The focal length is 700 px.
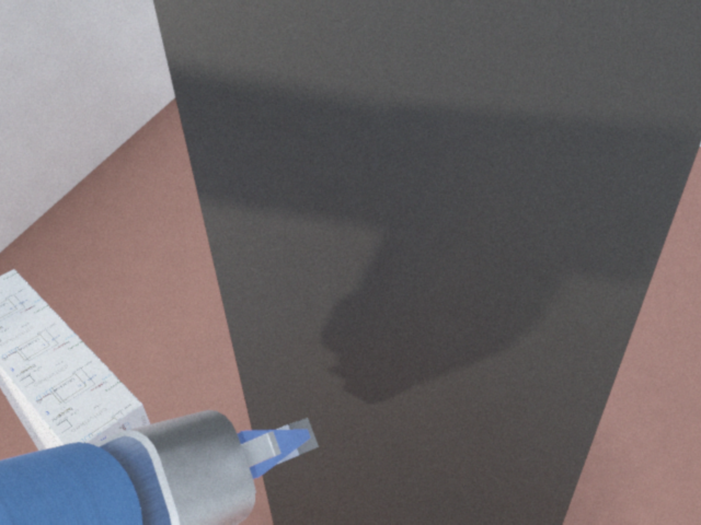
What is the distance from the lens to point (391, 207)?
0.405m

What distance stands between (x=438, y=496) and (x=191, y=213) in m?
0.657

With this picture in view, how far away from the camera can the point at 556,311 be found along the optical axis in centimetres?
43.9

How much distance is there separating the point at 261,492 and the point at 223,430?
433mm

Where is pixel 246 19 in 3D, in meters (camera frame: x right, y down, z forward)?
(-0.050, -0.119, 0.342)

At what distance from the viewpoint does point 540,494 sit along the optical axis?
0.589 metres

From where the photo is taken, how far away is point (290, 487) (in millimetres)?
650

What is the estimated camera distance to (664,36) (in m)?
0.311

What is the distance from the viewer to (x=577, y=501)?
28.60 inches

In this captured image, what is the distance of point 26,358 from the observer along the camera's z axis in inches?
20.21

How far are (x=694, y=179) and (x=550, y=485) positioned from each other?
0.760 m

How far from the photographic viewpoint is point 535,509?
60.6 cm

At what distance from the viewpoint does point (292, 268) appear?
17.85 inches

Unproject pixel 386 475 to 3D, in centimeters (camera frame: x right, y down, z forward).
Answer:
(3.1, 18.7, 60.8)

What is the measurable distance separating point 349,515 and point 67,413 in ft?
1.002

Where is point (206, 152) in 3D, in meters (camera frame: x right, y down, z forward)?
(-0.082, -0.063, 0.401)

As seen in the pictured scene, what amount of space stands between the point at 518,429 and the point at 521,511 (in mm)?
126

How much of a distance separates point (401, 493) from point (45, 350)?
32.3cm
